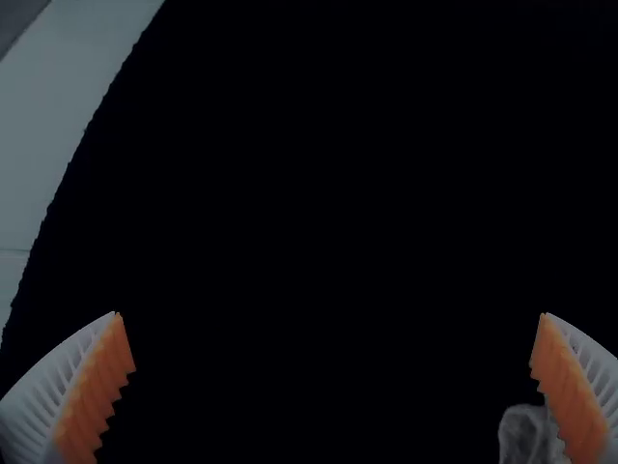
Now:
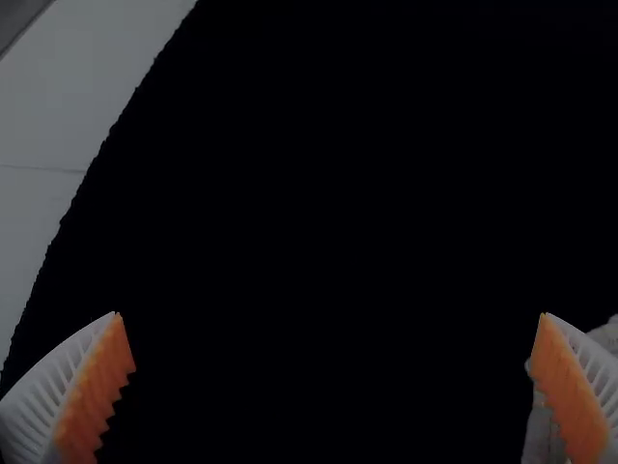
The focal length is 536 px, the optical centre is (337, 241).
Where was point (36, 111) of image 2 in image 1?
out of view
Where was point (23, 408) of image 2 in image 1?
on the gripper
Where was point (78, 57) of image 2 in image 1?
[20, 129]
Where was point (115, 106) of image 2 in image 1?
[54, 181]
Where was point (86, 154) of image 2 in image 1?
[30, 232]
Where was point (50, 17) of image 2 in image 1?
out of view
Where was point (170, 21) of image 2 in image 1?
[103, 85]
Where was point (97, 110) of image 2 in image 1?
[38, 186]
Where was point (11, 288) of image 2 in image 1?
out of view
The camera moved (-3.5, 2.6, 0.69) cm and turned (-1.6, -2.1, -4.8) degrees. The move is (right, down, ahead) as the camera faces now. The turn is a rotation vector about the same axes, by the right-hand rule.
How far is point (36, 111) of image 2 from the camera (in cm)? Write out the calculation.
In image 1: out of view, so can't triangulate
Estimated depth ~ 34.8 cm
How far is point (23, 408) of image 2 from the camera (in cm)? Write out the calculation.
In image 1: it moves with the camera, so can't triangulate
Estimated depth ~ 8.5 cm
